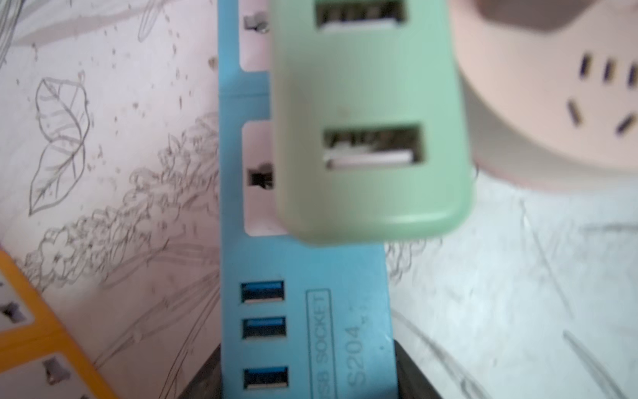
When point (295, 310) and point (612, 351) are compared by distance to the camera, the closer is point (295, 310).
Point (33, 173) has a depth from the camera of 11.8 centimeters.
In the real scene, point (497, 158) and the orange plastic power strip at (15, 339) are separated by 19.0 centimeters, point to point.
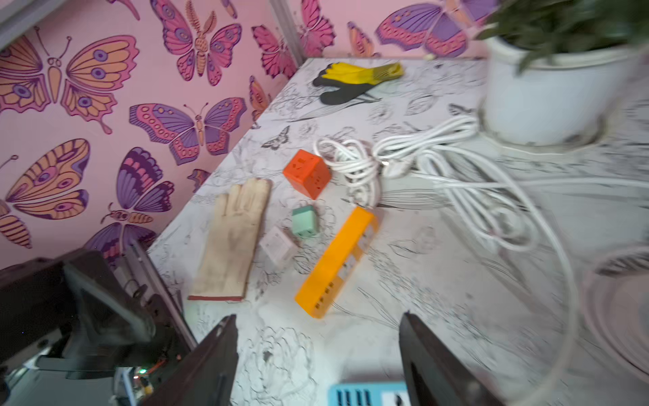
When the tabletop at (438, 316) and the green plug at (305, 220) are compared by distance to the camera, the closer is the tabletop.
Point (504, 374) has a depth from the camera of 23.7 centimeters.
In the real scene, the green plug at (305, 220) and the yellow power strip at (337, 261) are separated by 10.9 centimeters, point to point.
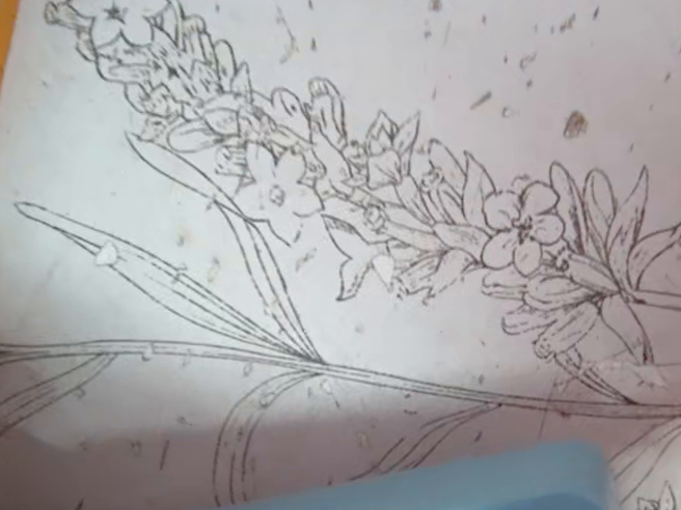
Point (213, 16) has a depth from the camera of 19.0 centimeters.
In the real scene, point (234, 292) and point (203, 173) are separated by 2.8 centimeters, point to point.
